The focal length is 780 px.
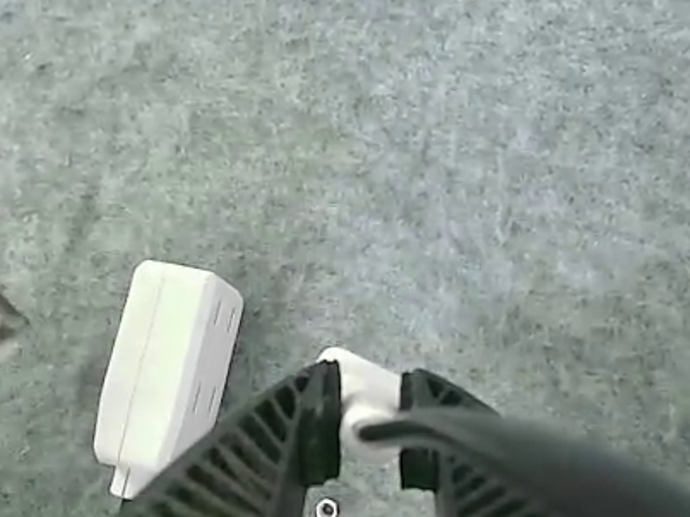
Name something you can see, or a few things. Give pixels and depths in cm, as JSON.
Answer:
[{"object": "white plug block", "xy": [168, 356], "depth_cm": 19.7}]

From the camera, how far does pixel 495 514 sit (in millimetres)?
93

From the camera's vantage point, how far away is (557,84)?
0.751 ft

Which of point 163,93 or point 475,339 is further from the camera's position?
point 163,93

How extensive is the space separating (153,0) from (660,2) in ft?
0.527

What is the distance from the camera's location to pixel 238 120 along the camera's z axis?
24.0cm

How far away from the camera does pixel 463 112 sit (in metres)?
0.231

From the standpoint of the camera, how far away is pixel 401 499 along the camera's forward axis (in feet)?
0.664

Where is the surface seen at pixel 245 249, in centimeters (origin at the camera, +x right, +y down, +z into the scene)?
(-2.9, -0.3, 22.8)

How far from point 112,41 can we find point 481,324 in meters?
0.149

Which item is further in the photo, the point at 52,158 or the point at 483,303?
the point at 52,158

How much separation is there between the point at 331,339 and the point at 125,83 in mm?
106

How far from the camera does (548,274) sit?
0.213 m

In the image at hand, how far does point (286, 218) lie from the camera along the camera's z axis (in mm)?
229

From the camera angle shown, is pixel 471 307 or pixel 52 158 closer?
pixel 471 307

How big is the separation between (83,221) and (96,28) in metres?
0.066

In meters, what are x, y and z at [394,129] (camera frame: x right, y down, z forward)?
(0.015, -0.039, 0.232)

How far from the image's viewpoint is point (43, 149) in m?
0.247
